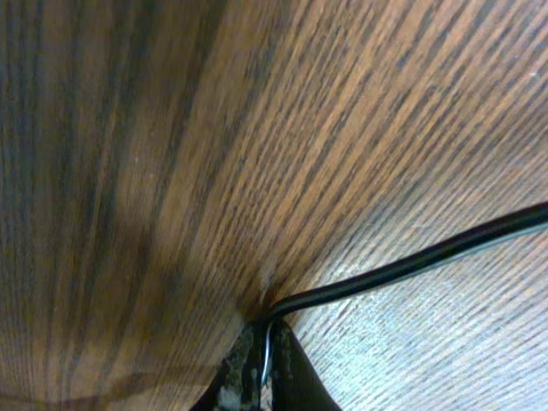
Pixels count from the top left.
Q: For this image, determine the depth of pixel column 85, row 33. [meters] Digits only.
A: 0.061
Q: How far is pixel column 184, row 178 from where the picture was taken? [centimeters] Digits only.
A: 7.4
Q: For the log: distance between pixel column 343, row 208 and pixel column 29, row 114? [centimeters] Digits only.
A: 6.5
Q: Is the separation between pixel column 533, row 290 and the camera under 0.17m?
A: Yes.
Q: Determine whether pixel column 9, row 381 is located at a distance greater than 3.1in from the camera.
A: Yes.
